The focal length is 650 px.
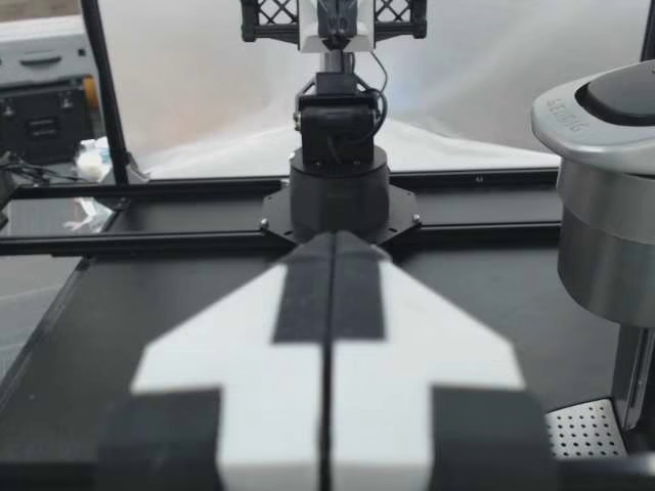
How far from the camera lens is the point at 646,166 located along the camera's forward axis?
29.5cm

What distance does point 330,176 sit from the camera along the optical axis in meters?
0.76

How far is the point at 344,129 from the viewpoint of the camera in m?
0.73

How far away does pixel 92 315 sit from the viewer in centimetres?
69.2

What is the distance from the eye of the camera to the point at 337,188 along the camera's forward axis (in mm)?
758

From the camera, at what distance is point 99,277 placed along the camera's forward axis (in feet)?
2.50

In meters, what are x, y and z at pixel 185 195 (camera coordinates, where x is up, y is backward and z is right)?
(0.087, -0.967, -0.205)

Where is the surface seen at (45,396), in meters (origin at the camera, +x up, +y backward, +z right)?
(-0.126, -0.578, -0.247)

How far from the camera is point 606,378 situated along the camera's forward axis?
23.06 inches

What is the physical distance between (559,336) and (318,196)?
30.7 centimetres

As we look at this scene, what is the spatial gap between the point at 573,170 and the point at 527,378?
0.999ft

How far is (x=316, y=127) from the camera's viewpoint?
2.400ft

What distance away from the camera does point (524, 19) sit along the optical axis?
36.86 inches

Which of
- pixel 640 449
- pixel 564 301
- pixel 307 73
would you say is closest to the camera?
pixel 640 449

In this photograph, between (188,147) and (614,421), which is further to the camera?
(188,147)

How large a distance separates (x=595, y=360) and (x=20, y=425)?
1.691 feet

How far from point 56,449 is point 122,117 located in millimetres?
621

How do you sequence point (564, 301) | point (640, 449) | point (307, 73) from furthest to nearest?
point (307, 73), point (564, 301), point (640, 449)

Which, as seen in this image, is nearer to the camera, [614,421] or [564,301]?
[614,421]

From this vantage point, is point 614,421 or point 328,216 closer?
point 614,421

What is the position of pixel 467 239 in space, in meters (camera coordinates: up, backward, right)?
(0.019, -0.830, 0.182)

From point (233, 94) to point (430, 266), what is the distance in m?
0.47

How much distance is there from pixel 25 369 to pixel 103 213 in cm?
35.7
